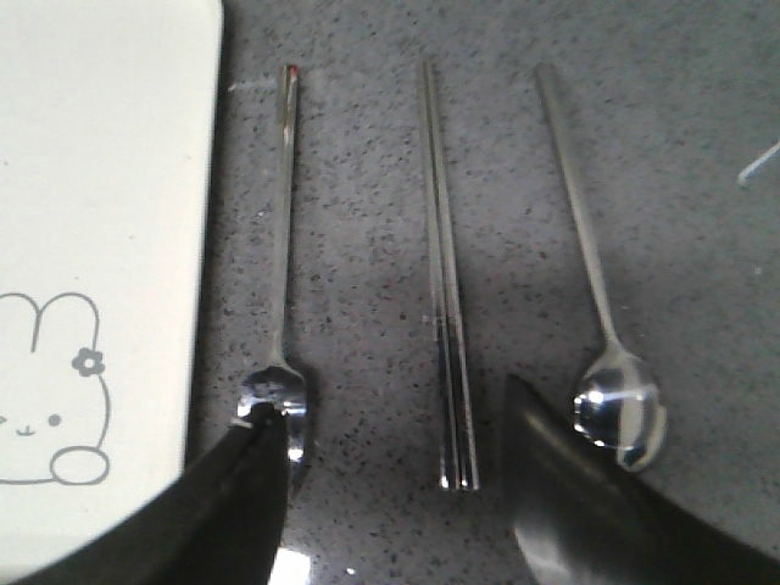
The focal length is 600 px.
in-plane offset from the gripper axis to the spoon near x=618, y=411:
right 87 millimetres, down 61 millimetres
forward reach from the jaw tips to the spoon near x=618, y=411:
106 millimetres
